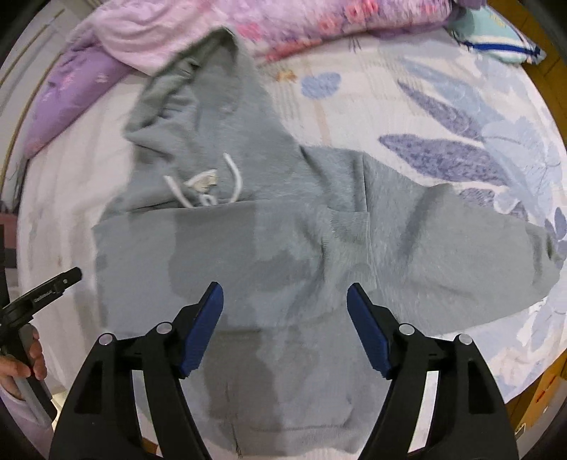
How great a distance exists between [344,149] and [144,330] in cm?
37.8

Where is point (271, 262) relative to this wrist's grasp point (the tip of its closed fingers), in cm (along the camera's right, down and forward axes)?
(-1.4, -0.1, 11.6)

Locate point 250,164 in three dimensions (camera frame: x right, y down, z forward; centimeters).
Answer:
(-4.1, -8.4, 26.2)

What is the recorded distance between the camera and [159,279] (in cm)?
25.9

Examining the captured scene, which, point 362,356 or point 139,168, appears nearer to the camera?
point 362,356

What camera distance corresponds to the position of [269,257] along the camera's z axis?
24.7 centimetres

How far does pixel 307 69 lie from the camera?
27.7 centimetres

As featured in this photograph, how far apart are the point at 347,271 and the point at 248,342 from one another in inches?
5.72

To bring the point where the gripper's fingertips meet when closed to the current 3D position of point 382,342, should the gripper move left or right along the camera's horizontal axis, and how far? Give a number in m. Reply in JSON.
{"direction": "right", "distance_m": 0.035}

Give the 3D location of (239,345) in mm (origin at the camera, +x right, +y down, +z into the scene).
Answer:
(-54, 140, 241)

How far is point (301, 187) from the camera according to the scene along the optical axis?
0.254 metres

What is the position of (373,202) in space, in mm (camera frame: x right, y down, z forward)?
(103, -33, 234)

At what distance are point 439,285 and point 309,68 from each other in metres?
0.367

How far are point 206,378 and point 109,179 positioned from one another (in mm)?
381

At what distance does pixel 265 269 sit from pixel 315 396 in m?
0.182

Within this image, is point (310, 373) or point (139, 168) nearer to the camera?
point (310, 373)

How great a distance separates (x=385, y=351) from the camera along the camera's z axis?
6.4 cm

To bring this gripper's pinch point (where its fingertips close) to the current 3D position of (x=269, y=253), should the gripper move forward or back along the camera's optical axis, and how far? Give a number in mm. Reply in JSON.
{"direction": "forward", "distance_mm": 118}

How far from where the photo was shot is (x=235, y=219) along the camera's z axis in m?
0.256

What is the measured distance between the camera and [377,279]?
0.737 feet

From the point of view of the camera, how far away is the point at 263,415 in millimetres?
226

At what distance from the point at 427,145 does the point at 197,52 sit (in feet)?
1.248

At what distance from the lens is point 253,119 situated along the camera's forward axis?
0.267 metres

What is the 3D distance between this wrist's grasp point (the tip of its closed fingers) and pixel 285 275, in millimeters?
113
